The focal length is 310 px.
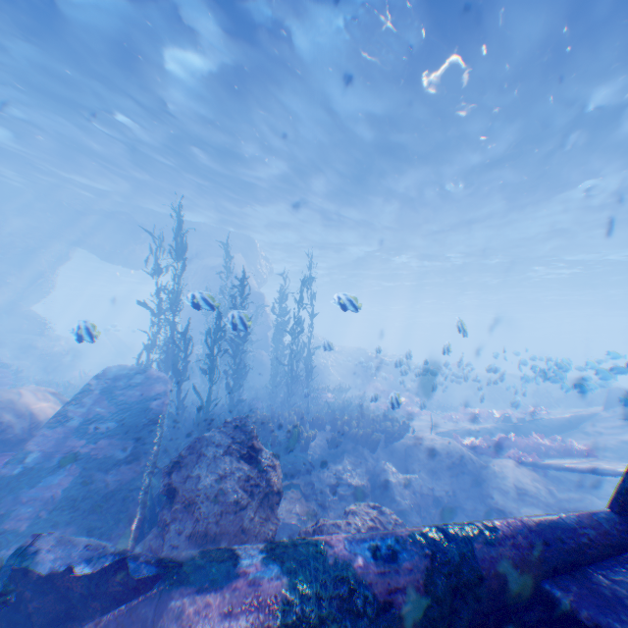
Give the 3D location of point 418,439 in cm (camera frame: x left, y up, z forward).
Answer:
(-390, -467, 1173)

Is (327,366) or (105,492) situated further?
(327,366)

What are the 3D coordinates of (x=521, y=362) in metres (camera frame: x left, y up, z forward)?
(-10.74, -2.51, 16.25)

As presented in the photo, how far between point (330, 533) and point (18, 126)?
2098cm

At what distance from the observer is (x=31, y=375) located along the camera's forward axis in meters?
20.4

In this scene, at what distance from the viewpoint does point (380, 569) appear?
79.0 inches

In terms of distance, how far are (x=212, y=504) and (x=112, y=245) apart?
88.5 feet

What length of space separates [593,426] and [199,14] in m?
21.9

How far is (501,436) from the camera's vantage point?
12.9 metres

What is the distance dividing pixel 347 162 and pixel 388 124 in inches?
119

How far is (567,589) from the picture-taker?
2031mm

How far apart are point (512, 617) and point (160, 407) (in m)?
6.50

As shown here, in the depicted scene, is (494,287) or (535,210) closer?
(535,210)

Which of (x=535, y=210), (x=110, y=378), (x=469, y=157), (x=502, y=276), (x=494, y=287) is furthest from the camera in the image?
(x=494, y=287)

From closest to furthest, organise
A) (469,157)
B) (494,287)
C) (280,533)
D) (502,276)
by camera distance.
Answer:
(280,533), (469,157), (502,276), (494,287)

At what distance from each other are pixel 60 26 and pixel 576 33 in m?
15.3

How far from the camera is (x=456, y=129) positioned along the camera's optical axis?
41.5 feet

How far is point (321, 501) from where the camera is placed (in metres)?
7.56

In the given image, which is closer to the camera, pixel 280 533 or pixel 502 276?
pixel 280 533

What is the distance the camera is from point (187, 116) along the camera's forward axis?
13.1 m

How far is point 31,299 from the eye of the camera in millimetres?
25359

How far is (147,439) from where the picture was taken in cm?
575

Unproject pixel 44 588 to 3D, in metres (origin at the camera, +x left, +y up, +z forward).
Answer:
(1.93, -1.96, 2.25)
